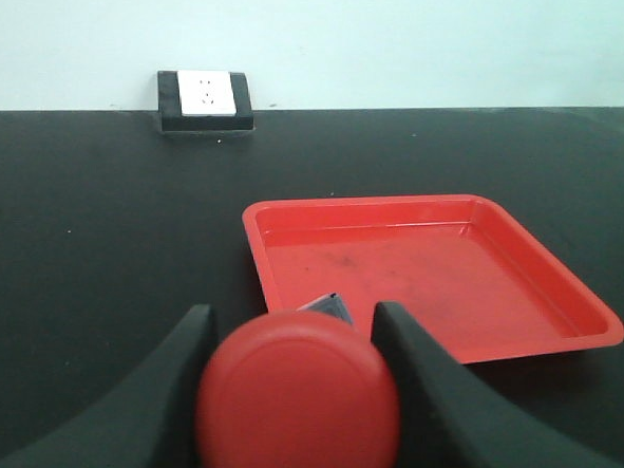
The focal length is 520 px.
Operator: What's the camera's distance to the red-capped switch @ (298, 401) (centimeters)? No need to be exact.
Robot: Close to 8 centimeters.
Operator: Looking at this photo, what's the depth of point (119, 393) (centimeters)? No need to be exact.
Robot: Its depth is about 8 centimeters.
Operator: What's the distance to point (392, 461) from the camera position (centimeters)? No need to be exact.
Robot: 10 centimeters or so.
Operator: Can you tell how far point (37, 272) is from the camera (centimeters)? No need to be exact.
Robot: Roughly 51 centimeters.
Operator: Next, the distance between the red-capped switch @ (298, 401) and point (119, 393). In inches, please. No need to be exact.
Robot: They're about 1 inch apart.
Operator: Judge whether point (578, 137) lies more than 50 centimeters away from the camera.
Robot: Yes
